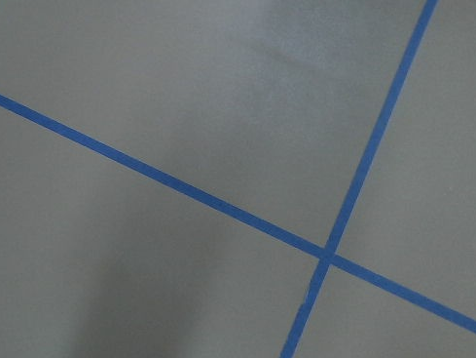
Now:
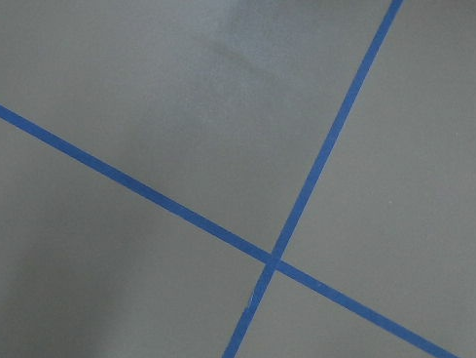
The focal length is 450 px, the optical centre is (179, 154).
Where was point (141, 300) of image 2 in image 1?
[195, 299]
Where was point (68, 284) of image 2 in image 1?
[124, 285]
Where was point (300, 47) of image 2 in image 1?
[340, 36]
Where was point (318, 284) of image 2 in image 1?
[377, 277]
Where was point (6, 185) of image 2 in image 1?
[61, 194]
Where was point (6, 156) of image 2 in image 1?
[60, 167]
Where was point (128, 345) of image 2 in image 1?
[185, 344]
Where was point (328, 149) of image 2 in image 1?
[378, 137]
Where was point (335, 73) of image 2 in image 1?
[379, 59]
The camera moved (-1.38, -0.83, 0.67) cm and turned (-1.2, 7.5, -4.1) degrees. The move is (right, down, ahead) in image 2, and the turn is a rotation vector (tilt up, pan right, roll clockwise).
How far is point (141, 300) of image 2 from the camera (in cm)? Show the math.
In image 1: (195, 299)
Lens distortion: small
Corrected for the turn = (195, 299) rotated by (1.2, -7.5, 4.1) degrees = (126, 288)
Parallax in x = 126 - 141 = -15 px
Pixels from centre = 126 - 179 = -53 px
Depth = (focal length * move right - pixels from centre * move ahead) / parallax = (450 * (-1.38) - (-53) * 0.67) / (-15) = (-621 - (-35.51)) / (-15) = -585.49 / (-15) = 39.0 cm
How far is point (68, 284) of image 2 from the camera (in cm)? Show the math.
In image 1: (124, 285)
Lens distortion: small
Corrected for the turn = (124, 285) rotated by (1.2, -7.5, 4.1) degrees = (54, 272)
Parallax in x = 54 - 68 = -14 px
Pixels from centre = 54 - 179 = -125 px
Depth = (focal length * move right - pixels from centre * move ahead) / parallax = (450 * (-1.38) - (-125) * 0.67) / (-14) = (-621 - (-83.75)) / (-14) = -537.25 / (-14) = 38.4 cm
